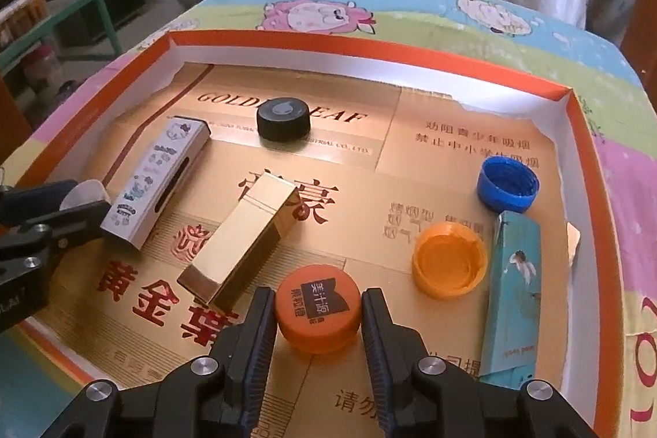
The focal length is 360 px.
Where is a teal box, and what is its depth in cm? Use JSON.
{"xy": [512, 322], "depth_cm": 11.3}
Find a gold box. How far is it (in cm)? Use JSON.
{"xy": [236, 252], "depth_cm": 13.2}
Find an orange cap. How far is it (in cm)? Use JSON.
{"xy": [316, 304], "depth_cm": 11.5}
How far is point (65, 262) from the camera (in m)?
0.154
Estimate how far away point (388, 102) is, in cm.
21.2
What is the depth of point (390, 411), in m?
0.067
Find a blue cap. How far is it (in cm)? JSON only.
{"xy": [506, 186], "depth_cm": 15.6}
